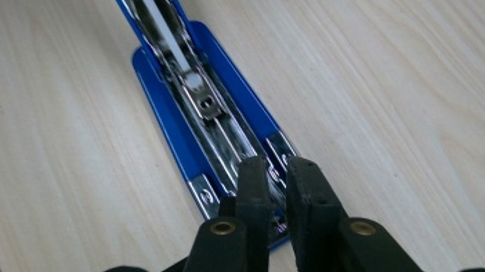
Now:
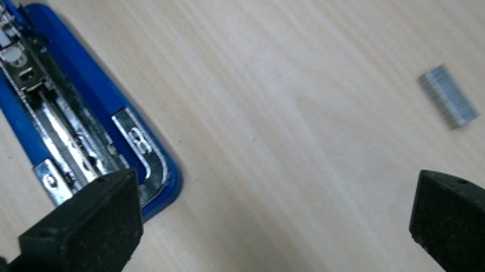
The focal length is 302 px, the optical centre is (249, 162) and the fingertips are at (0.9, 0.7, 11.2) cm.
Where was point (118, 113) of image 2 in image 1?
[272, 137]
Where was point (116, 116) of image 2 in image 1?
[270, 139]
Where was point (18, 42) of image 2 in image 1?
[198, 68]
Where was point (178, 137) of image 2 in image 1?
[319, 163]
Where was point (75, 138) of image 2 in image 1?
[234, 159]
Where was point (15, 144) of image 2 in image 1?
[163, 153]
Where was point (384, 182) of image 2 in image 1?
out of view
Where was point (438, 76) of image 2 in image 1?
out of view
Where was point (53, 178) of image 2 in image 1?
[207, 194]
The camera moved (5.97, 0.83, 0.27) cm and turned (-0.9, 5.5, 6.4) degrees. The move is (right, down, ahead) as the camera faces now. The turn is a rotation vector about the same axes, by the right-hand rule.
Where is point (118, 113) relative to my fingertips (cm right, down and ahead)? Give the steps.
Match in image 1: (272, 137)
Lens distortion: small
With the camera's turn undone = (272, 137) rotated by (0.9, -5.5, -6.4) degrees = (240, 131)
Parallax in x = 240 - 118 = 122 px
Pixels from centre = 240 - 249 = -9 px
Depth = (focal length * move right - pixels from centre * move ahead) / parallax = (302 * 5.97 - (-9) * 0.27) / 122 = (1802.94 - (-2.43)) / 122 = 1805.37 / 122 = 14.8 cm
Right of the camera = (x - centre x) * depth / focal length = (118 - 249) * 14.8 / 302 = -6.4 cm
Down from the camera = (y - centre y) * depth / focal length = (113 - 162) * 14.8 / 302 = -2.4 cm
Offset = (right, down, depth) - fingertips = (-6.4, -2.4, 14.8) - (0.9, 0.7, 11.2) = (-7.3, -3.1, 3.6) cm
Is that point where the fingertips would close? no
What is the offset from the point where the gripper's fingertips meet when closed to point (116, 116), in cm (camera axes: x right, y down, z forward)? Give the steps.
Match in image 1: (270, 139)
Lens distortion: small
With the camera's turn undone = (270, 139) rotated by (0.9, -5.5, -6.4) degrees = (238, 134)
Parallax in x = 238 - 116 = 122 px
Pixels from centre = 238 - 249 = -11 px
Depth = (focal length * move right - pixels from centre * move ahead) / parallax = (302 * 5.97 - (-11) * 0.27) / 122 = (1802.94 - (-2.97)) / 122 = 1805.91 / 122 = 14.8 cm
Right of the camera = (x - centre x) * depth / focal length = (116 - 249) * 14.8 / 302 = -6.5 cm
Down from the camera = (y - centre y) * depth / focal length = (116 - 162) * 14.8 / 302 = -2.3 cm
Offset = (right, down, depth) - fingertips = (-6.5, -2.3, 14.8) - (0.9, 0.7, 11.2) = (-7.4, -3.0, 3.6) cm
Is that point where the fingertips would close? no
